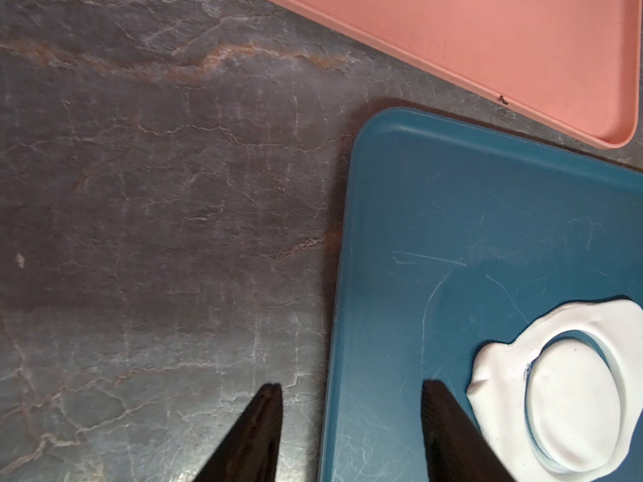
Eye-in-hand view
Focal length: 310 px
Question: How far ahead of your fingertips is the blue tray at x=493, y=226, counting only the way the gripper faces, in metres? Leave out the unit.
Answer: 0.118

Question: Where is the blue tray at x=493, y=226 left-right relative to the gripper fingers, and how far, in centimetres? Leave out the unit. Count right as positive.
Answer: 9.4

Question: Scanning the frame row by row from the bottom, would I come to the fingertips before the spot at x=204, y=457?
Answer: no

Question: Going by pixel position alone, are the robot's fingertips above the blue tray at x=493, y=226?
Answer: no

